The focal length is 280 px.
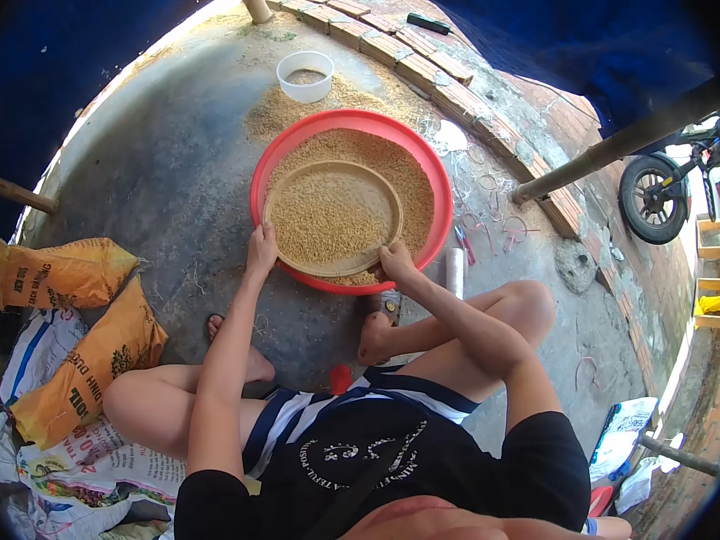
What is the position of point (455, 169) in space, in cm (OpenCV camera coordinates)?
(29.8, -31.0, 78.3)

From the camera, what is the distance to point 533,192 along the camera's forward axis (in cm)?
68.2

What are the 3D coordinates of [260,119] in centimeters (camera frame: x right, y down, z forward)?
(-30.0, -46.3, 72.0)

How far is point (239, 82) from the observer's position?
2.506 ft

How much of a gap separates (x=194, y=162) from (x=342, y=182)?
52.0cm

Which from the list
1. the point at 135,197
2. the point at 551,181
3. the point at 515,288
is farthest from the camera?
the point at 135,197

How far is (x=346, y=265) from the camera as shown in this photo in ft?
1.609

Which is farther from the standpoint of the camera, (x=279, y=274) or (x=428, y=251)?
(x=279, y=274)

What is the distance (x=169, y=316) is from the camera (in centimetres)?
63.9

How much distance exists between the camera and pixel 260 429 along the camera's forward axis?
1.195 feet

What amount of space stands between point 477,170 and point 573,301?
22.75 inches

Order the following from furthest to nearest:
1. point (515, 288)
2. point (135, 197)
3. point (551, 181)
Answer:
1. point (135, 197)
2. point (551, 181)
3. point (515, 288)

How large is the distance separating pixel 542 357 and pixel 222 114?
1343 mm

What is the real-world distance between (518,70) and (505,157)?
432 mm

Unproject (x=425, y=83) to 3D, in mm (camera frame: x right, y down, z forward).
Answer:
(228, -630, 762)

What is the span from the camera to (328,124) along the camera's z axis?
65.9 cm

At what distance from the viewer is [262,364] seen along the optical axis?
59.7 centimetres

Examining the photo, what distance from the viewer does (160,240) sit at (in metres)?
0.670

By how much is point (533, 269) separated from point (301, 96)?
0.922 metres

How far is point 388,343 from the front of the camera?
0.579 m

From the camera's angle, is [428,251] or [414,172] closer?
[428,251]

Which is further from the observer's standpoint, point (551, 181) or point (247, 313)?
point (551, 181)

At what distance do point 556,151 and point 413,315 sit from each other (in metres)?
0.894
